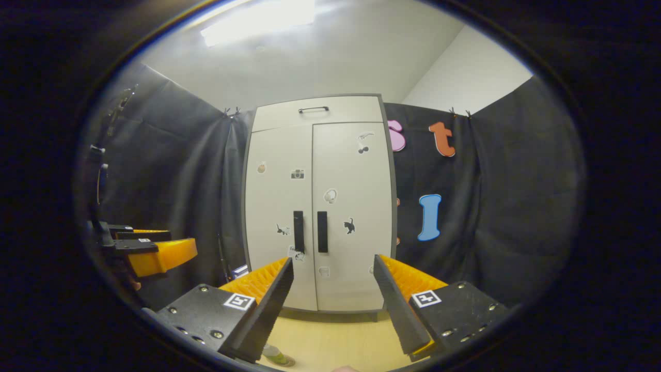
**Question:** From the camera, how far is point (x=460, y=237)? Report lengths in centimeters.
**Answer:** Approximately 82 centimeters

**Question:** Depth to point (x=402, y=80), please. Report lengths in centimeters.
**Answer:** Approximately 165 centimeters

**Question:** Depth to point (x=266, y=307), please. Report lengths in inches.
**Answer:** Approximately 3 inches

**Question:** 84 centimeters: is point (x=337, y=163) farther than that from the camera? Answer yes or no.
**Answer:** No

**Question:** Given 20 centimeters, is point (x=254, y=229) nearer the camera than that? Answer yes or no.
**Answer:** No

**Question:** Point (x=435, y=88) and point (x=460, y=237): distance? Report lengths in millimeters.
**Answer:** Approximately 1795 millimeters

